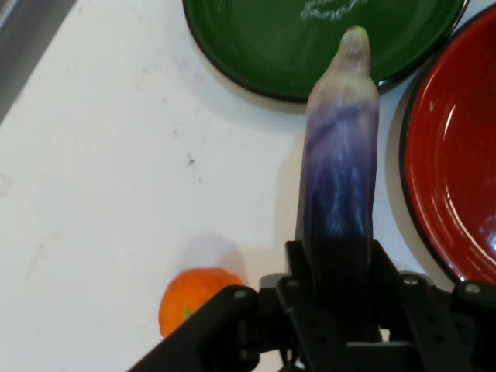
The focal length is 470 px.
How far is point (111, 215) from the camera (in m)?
0.397
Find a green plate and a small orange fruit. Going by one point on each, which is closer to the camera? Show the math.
Green plate: pixel (274, 46), depth ≈ 38.5 cm
Small orange fruit: pixel (195, 286), depth ≈ 31.8 cm
Comparison: 31.8 < 38.5
Closer: small orange fruit
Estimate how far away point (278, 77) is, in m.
0.373
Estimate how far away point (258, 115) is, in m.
0.384
